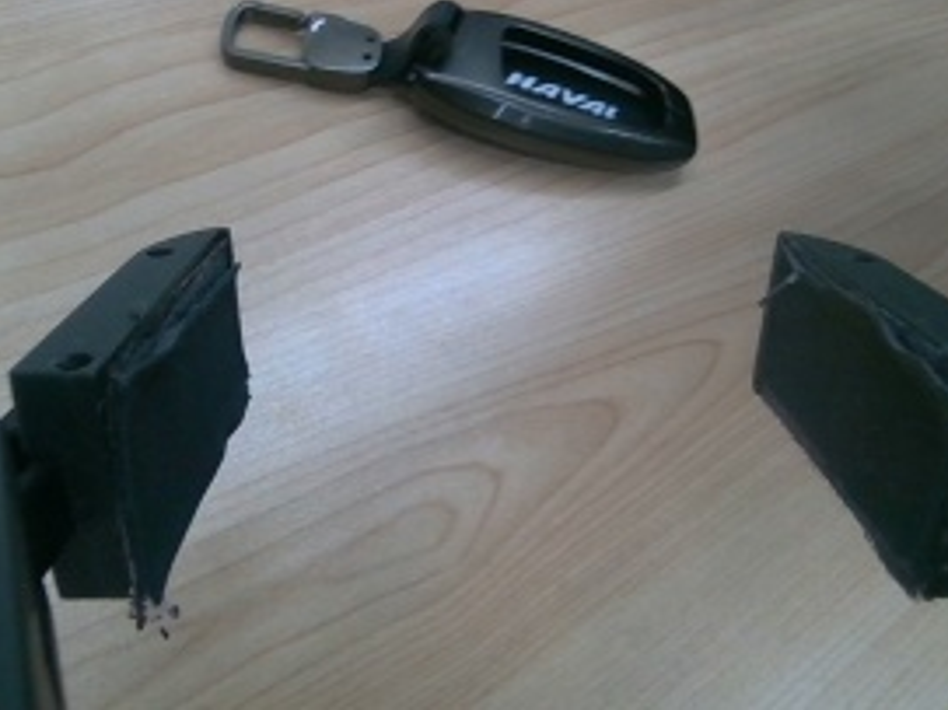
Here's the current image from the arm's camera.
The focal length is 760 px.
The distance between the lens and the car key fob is 21.3 cm.
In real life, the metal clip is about 4.3 cm long.
